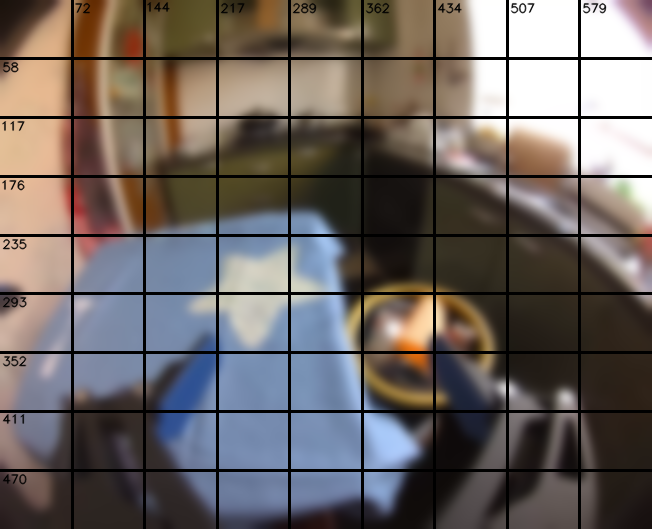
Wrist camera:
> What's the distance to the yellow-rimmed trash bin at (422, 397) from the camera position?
25 cm.
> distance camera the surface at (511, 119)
83 cm.
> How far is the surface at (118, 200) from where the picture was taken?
81 cm.
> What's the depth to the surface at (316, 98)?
175 cm.
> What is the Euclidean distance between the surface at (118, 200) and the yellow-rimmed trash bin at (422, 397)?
126 cm.
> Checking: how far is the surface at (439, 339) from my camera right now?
10 cm.
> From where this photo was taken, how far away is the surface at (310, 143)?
149 cm.
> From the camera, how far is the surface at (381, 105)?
178 cm.
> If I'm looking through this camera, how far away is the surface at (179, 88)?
140 cm.
